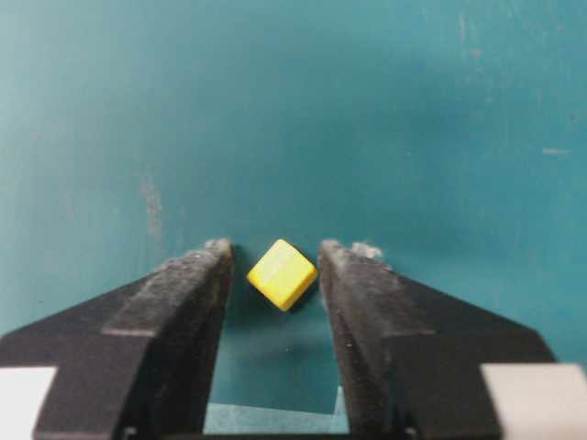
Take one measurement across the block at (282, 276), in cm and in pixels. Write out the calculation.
True size ≈ 1.4 cm
Opposite edges: (264, 298), (303, 253)
Apparent size = √((303 - 264)² + (298 - 253)²) = 60 px
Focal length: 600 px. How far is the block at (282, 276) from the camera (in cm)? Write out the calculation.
Distance = focal length · true size / apparent size = 600 · 1.4 / 60 = 14.0 cm
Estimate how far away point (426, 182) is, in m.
0.164
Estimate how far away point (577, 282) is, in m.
0.179
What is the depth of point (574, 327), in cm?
18.0
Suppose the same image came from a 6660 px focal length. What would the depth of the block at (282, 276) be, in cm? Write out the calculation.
Distance = focal length · true size / apparent size = 6660 · 1.4 / 60 = 155.4 cm
